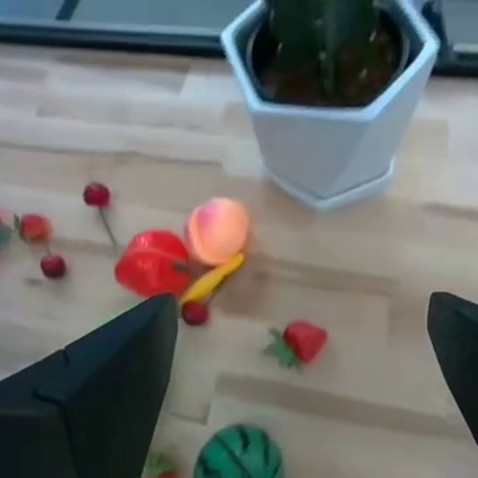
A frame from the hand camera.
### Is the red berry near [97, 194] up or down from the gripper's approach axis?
down

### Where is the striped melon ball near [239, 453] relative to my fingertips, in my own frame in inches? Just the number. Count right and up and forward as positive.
(-1.3, -7.0, 4.7)

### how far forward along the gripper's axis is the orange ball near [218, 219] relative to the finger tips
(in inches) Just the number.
9.7

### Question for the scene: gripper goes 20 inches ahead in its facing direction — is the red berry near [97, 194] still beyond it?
No.

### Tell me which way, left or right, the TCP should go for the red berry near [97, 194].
left

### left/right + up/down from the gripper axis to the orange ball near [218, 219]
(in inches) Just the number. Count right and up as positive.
(-2.3, -2.3)

